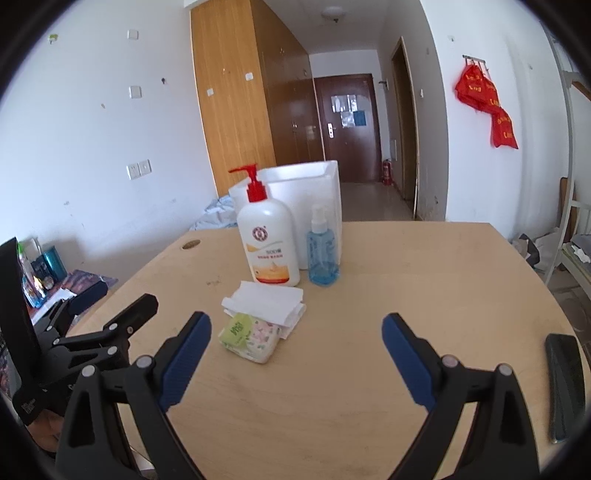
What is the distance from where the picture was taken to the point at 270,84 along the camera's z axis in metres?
1.448

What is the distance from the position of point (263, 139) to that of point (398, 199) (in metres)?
2.143

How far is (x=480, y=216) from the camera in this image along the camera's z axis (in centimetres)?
128.8

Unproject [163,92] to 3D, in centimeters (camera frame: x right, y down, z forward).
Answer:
(-93.0, -111.5, 107.9)

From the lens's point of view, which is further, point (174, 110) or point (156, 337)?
point (174, 110)

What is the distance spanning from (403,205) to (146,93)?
2.935 metres

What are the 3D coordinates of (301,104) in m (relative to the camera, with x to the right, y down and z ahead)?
(0.066, -1.796, 2.352)

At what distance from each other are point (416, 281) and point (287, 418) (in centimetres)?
27.3

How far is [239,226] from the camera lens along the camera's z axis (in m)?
0.327

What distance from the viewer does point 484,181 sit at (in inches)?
45.45

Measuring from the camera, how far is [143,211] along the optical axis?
1125 mm

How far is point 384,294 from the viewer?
1.034 ft

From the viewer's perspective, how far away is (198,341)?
9.2cm

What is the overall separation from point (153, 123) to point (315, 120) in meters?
2.697

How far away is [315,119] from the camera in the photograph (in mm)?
3212

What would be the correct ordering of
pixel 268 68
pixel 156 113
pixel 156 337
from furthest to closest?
1. pixel 268 68
2. pixel 156 113
3. pixel 156 337

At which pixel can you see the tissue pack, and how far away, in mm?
[250, 338], 260 mm

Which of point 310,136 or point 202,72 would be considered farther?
point 310,136
